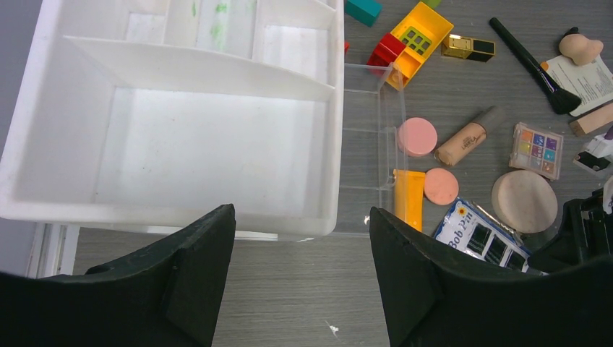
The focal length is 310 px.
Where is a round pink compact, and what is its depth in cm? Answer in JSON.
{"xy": [418, 137], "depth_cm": 43.7}
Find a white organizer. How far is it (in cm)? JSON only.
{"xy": [177, 117], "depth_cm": 21.7}
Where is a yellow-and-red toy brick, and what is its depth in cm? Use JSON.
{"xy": [422, 30], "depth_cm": 48.9}
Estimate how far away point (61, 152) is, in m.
0.168
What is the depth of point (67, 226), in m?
0.393
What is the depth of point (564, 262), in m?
0.365
